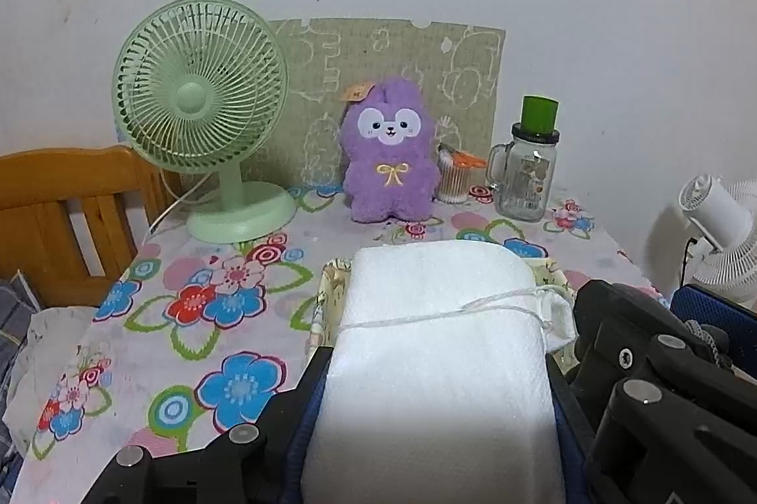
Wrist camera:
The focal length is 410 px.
(1) Is it untrue that the purple plush toy is not left of the green desk fan?
Solution: no
(2) Along the image's horizontal, which way should someone push the green lid to move it toward the purple plush toy, right or left?
Solution: left
(3) If the green lid and the green desk fan exchange spots in this image, where does the green lid sit relative to the green desk fan, right or left?
Solution: left
(4) Suppose a cable pulls the purple plush toy and the green desk fan toward the lens at the same speed. Does the green desk fan arrive first?
Solution: yes
